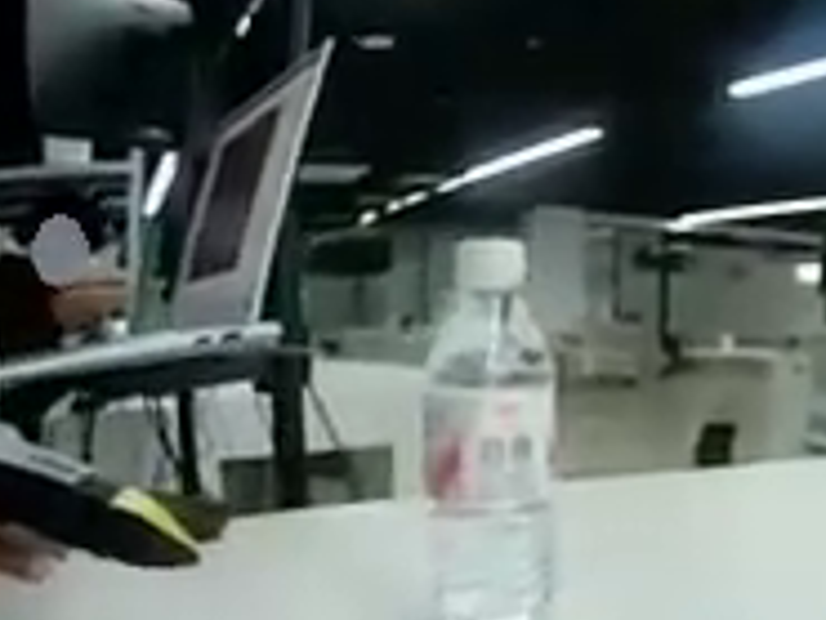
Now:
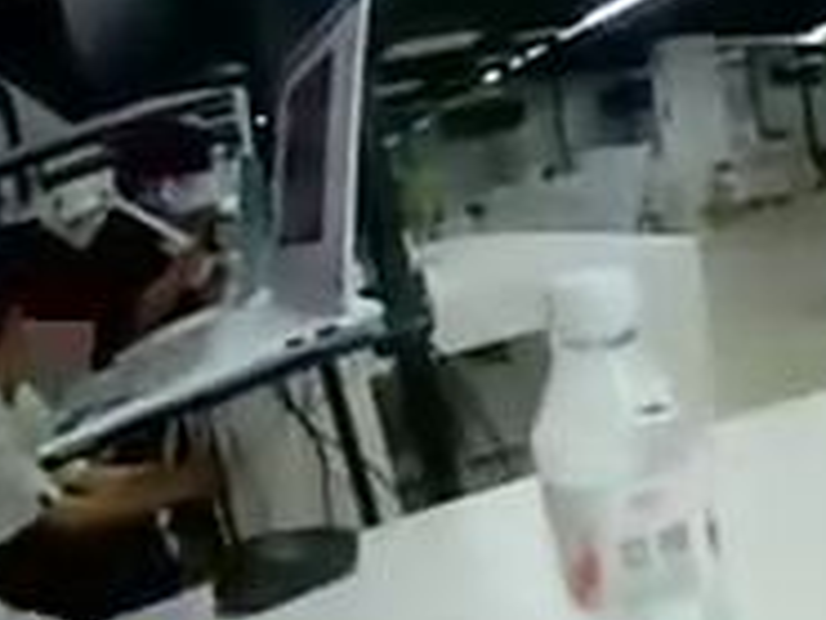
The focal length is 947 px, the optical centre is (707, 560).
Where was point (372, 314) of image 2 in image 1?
[270, 333]
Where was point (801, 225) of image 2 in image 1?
[641, 405]
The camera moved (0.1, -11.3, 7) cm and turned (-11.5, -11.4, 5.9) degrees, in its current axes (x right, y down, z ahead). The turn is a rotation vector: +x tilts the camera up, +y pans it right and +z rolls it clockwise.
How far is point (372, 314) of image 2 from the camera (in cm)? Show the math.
In image 1: (270, 333)
Lens distortion: too large to triangulate
Depth ~ 61.1 cm
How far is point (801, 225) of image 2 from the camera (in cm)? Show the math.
In image 1: (641, 405)
Lens distortion: too large to triangulate
Depth ~ 481.6 cm
